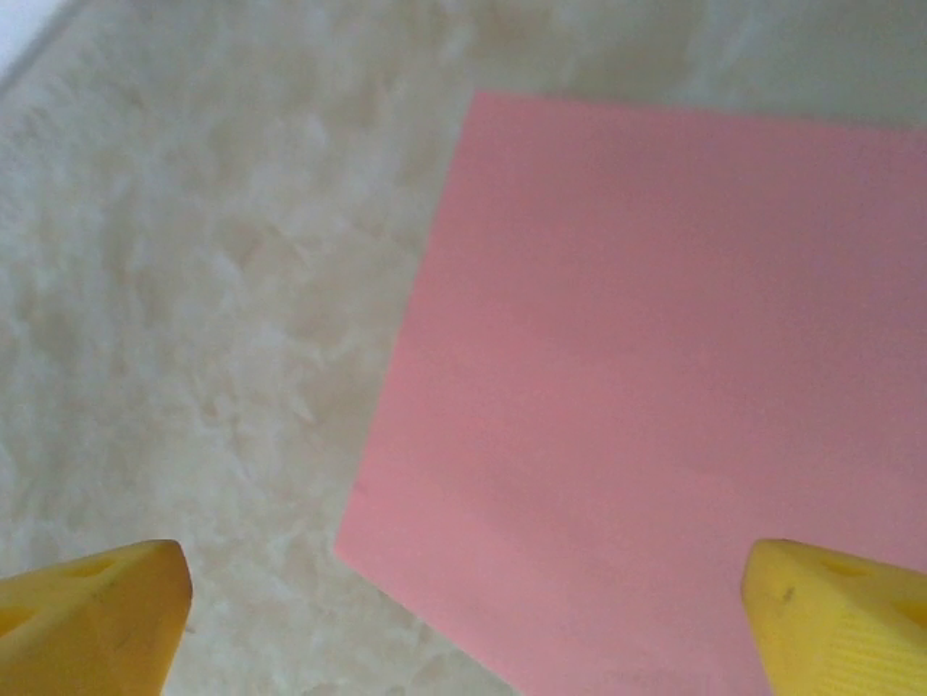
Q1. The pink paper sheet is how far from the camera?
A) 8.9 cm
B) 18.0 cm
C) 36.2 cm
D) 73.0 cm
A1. B)

